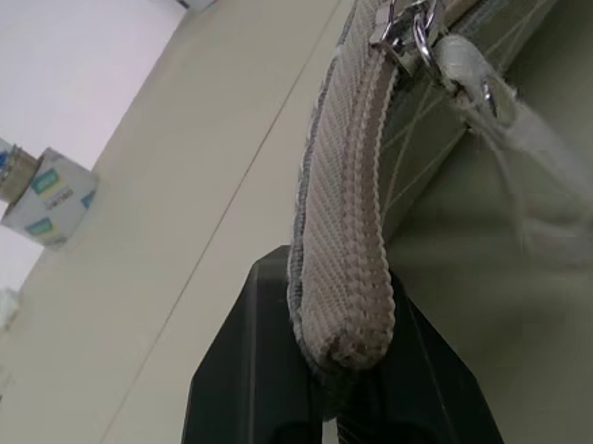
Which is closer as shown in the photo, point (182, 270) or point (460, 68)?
point (460, 68)

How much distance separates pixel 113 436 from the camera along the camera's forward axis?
245 mm

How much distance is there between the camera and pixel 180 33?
59.4 cm

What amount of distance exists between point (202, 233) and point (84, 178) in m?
0.276

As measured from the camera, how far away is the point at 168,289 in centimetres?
28.0

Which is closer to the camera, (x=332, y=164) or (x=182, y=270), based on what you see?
(x=332, y=164)

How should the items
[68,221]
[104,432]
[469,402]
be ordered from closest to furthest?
1. [469,402]
2. [104,432]
3. [68,221]

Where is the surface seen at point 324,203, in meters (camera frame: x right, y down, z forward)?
(0.003, -0.002, 0.065)

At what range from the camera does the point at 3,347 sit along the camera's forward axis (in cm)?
48.6

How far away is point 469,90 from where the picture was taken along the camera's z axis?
7.1 centimetres

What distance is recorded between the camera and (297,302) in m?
0.065

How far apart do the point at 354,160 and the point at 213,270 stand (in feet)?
0.645

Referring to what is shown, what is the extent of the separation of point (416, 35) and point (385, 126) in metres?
0.013

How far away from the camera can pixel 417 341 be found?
2.59 inches

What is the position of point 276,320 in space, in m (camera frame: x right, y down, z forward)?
(-0.003, 0.012, 0.067)

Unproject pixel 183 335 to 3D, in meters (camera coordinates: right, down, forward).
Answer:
(-0.052, 0.052, 0.244)

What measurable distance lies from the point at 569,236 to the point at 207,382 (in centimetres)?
8.8

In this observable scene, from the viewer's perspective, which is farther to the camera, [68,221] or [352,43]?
[68,221]

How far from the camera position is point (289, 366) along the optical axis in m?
0.061

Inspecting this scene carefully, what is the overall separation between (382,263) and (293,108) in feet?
0.726

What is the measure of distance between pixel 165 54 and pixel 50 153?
177mm

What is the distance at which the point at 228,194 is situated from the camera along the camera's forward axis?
28.3cm

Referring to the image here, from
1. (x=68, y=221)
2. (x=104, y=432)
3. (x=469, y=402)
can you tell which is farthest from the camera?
(x=68, y=221)
